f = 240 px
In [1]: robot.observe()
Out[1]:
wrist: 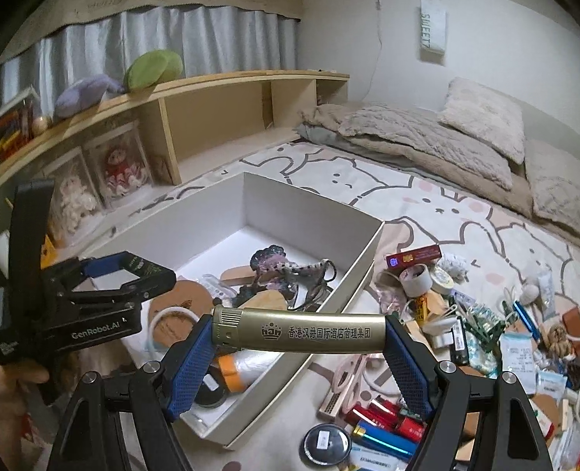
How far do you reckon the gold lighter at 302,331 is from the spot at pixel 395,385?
215 millimetres
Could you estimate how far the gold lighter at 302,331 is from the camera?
99 millimetres
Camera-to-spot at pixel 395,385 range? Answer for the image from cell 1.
221 millimetres
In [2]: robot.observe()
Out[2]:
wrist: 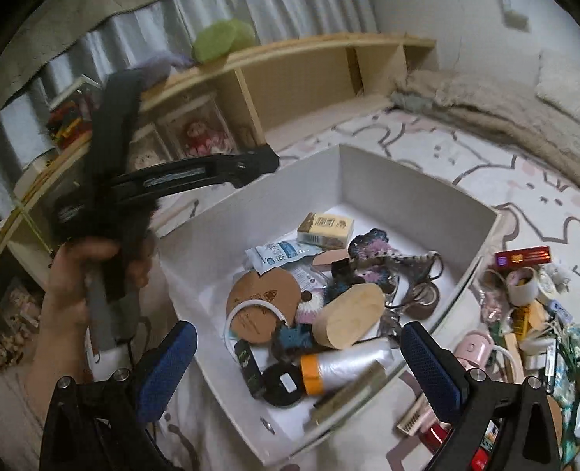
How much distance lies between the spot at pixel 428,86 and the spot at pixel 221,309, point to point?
925 millimetres
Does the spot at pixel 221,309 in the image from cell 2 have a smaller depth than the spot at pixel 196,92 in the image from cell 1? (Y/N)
Y
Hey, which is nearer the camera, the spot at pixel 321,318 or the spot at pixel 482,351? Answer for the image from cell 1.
The spot at pixel 321,318
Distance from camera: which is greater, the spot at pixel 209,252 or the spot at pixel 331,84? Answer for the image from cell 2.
The spot at pixel 331,84
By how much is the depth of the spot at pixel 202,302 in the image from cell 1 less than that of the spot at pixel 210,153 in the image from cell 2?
317 millimetres
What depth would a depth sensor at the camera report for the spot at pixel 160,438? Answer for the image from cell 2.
189 millimetres
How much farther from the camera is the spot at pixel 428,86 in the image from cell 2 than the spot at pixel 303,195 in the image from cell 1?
267 millimetres
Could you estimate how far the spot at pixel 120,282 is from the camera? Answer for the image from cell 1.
277 millimetres
